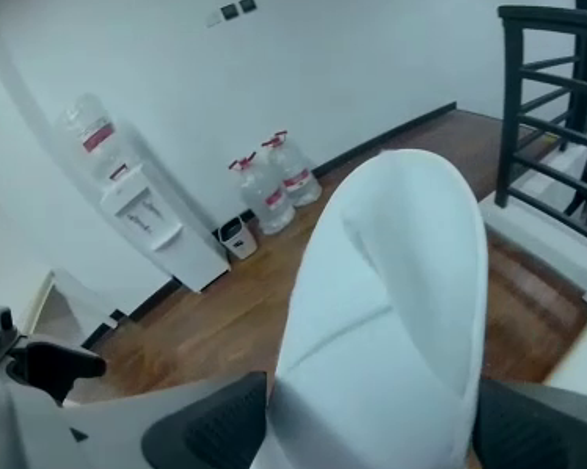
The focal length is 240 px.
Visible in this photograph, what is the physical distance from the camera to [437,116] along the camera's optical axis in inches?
75.10

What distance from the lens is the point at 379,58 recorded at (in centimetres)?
153.4

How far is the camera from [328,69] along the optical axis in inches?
60.19

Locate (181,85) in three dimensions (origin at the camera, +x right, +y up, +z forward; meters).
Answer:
(-0.726, 0.893, 1.385)

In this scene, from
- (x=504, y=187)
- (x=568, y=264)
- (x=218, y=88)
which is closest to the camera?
(x=568, y=264)

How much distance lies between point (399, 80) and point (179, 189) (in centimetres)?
182.9

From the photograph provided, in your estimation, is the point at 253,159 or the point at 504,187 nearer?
the point at 504,187

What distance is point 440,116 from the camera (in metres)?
1.917

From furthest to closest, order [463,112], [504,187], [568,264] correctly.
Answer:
[463,112] → [504,187] → [568,264]

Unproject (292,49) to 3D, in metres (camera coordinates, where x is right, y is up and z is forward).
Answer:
(-0.082, 1.209, 1.423)

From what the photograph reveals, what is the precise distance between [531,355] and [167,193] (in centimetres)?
191.9

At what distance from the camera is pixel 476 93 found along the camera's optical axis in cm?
169.3

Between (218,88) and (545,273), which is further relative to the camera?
(218,88)

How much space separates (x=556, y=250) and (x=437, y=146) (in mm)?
1269

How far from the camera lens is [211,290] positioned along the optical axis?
5.398 feet

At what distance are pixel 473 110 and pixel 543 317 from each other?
2.216 m

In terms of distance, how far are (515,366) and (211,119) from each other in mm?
2036

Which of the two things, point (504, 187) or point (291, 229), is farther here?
point (291, 229)

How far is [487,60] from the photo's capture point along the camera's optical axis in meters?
1.425

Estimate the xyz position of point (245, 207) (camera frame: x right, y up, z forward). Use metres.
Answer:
(-0.365, 0.202, 1.889)

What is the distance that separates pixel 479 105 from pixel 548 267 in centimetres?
194.5

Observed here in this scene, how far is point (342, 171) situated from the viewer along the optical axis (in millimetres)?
1849

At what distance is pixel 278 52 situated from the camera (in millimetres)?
1419
